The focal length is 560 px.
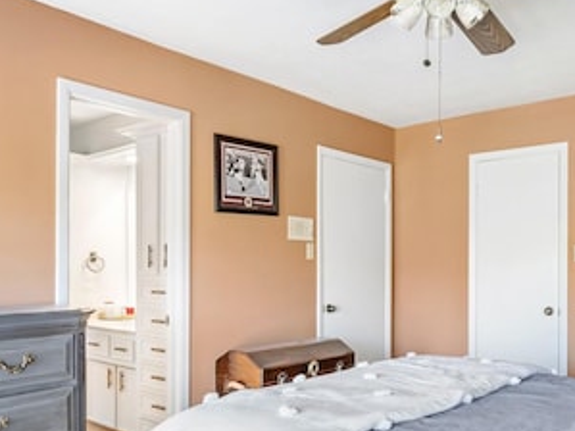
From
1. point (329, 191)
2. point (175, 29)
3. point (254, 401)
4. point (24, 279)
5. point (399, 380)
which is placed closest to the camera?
point (254, 401)

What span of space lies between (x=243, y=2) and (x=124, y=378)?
268cm

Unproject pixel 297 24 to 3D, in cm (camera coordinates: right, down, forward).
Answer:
(6, -94, 291)

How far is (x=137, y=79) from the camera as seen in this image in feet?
10.3

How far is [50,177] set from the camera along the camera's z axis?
2700mm

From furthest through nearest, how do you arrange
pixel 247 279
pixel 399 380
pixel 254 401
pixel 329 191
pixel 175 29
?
pixel 329 191 → pixel 247 279 → pixel 175 29 → pixel 399 380 → pixel 254 401

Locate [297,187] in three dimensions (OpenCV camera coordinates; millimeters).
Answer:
(76, -185, 3994)

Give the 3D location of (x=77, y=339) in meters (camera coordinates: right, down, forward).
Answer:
(-0.83, 0.50, 2.26)

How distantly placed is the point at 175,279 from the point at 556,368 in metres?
2.70

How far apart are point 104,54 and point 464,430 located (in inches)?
97.2

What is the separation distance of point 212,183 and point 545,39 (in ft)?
6.61

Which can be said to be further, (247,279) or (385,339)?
(385,339)

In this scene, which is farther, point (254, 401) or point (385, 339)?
point (385, 339)

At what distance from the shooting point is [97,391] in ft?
14.1

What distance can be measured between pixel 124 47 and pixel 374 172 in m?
2.30

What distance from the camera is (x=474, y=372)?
222 centimetres

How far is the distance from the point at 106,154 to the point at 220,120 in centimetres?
150

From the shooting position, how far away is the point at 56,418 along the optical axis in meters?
2.16

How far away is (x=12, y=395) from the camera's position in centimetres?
206

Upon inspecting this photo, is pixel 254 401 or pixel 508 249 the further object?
pixel 508 249

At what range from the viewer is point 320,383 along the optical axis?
204 cm

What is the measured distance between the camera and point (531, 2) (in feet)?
8.61

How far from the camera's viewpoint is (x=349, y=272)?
4.35 metres
